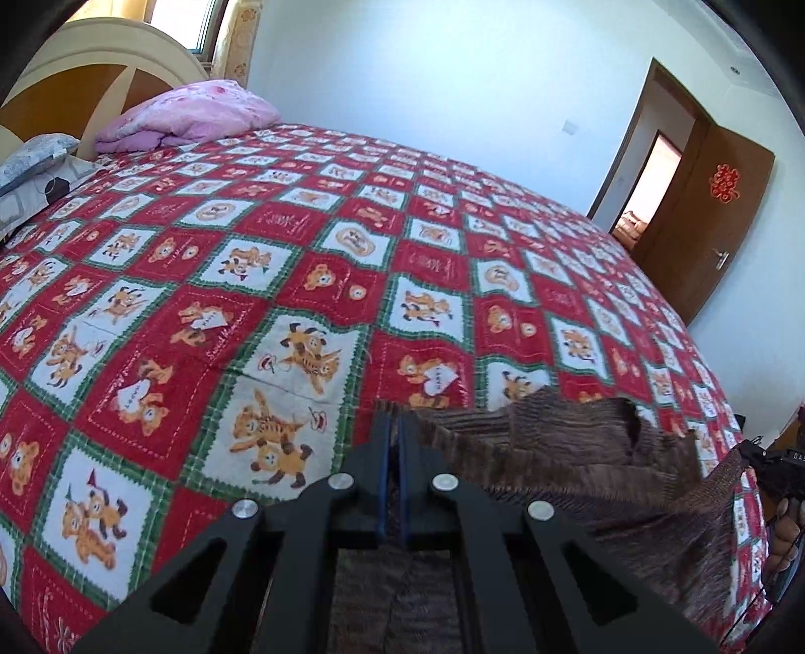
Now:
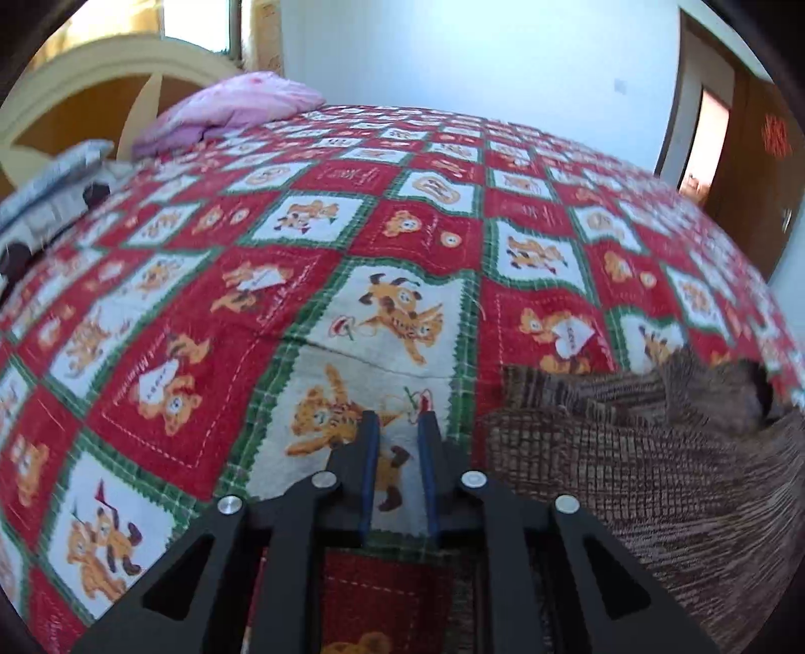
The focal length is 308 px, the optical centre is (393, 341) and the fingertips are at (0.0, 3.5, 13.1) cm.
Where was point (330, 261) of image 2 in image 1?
[261, 309]
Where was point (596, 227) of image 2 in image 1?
[492, 280]
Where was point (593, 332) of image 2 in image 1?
[456, 377]
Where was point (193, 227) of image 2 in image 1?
[150, 255]
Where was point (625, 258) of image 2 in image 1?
[508, 311]
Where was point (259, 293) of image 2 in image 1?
[208, 332]
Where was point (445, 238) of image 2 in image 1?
[353, 290]
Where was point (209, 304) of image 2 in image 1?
[169, 337]
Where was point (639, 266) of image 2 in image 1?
[521, 318]
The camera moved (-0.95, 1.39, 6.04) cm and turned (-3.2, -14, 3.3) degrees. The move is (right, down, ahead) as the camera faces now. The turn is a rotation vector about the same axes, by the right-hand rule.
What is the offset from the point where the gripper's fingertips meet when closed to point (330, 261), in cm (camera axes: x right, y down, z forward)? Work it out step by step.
Same point in image 1: (261, 309)
Lens distortion: small
Corrected for the turn = (261, 309) rotated by (3.2, 14, -3.3) degrees = (341, 299)
Shift in y = 299 - 261 = 38 px
Pixels from centre = 299 - 341 = -42 px
Depth = (focal length * move down - pixels from centre * move ahead) / shift = (308 * 1.39 - (-42) * 6.04) / 38 = (428.12 - (-253.68)) / 38 = 681.8 / 38 = 17.9 cm
Right of the camera: about -3.8 cm
Down from the camera: about -4.8 cm
From the fingertips = (right, down, depth) - fingertips = (-3.8, -4.8, 17.9) - (0.0, 3.5, 13.1) = (-3.8, -8.3, 4.8) cm
Is that point where the fingertips would close? no
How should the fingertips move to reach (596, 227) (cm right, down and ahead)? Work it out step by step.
Same point in image 1: (492, 280)
Lens distortion: too large to triangulate
Depth by eye: about 23.6 cm
Right of the camera: about 19.7 cm
Down from the camera: about -11.0 cm
From the fingertips = (right, down, depth) - fingertips = (19.7, -11.0, 23.6) - (0.0, 3.5, 13.1) = (19.7, -14.5, 10.5) cm
Is that point where the fingertips would close? no
